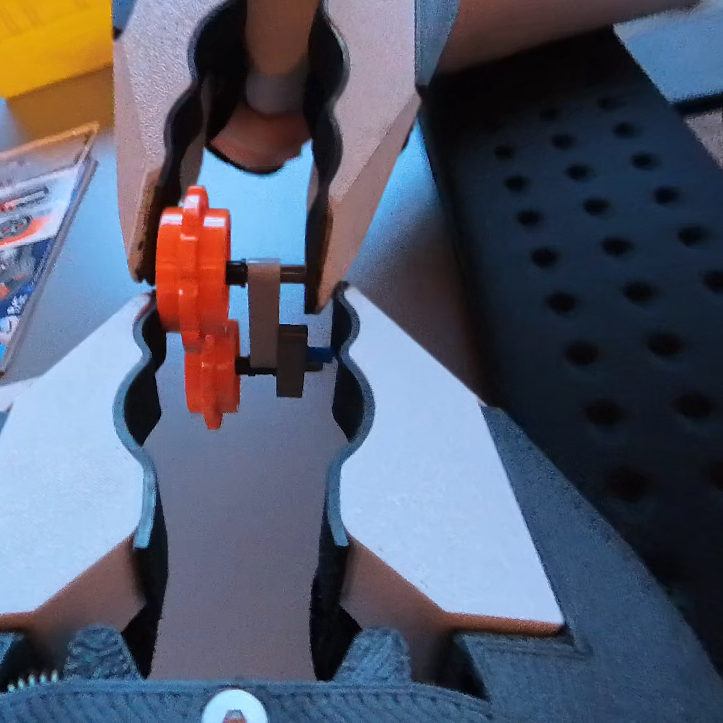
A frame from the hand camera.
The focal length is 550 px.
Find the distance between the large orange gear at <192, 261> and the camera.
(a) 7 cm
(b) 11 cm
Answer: (b)
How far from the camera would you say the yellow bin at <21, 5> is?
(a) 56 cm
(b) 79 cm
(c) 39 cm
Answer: (c)
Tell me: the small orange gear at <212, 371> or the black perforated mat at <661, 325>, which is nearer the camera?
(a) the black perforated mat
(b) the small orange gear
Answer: (b)
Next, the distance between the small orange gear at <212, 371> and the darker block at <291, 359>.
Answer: 2 cm.
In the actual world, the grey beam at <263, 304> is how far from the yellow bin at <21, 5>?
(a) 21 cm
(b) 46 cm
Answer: (b)
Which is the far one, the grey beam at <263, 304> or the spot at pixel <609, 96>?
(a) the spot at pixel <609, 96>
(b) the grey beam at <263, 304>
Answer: (a)
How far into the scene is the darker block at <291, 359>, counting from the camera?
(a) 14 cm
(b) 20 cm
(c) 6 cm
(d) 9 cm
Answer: (a)
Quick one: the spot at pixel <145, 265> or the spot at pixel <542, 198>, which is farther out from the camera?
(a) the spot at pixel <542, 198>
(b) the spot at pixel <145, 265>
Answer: (a)
